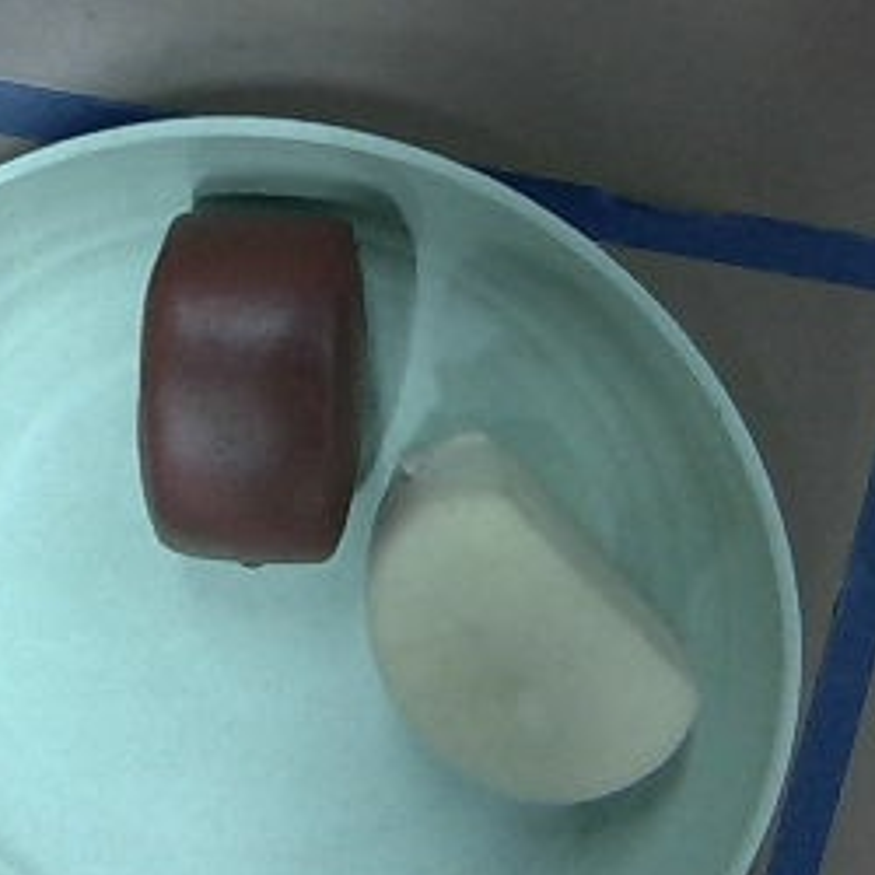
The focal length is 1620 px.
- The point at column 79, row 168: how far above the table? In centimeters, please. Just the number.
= 2.3
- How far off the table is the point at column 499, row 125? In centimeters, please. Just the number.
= 0.0
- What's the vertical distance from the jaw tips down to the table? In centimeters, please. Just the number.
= 14.9
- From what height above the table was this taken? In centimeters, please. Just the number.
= 29.5
